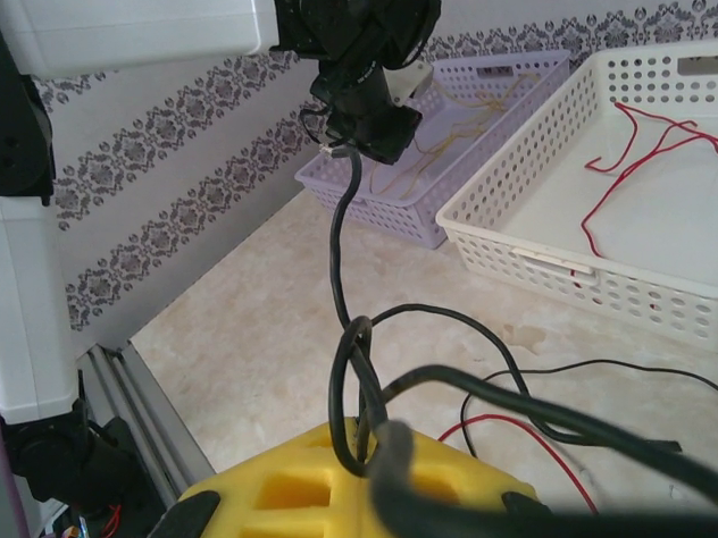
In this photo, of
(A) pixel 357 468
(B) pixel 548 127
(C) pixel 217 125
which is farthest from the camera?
(C) pixel 217 125

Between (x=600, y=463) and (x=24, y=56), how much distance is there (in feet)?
1.528

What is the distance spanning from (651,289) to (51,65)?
0.435 m

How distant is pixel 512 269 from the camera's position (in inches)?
16.54

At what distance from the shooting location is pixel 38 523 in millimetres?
490

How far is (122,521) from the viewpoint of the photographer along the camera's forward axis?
1.423ft

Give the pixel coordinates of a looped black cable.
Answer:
(335, 258)

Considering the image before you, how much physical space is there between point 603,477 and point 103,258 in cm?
71.2

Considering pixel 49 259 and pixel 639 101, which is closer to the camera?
pixel 49 259

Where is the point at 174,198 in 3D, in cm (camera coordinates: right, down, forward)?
(-30.6, -11.8, 74.1)

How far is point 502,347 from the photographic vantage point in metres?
0.399

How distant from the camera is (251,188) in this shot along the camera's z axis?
2.703ft

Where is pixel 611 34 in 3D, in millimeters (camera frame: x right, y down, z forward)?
(331, -307, 581)

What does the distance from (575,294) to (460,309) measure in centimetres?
11.2

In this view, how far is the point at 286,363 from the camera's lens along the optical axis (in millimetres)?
506

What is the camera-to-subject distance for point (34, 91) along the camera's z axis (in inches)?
12.63

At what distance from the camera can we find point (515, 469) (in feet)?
1.065

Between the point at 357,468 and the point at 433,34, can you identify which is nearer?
the point at 357,468
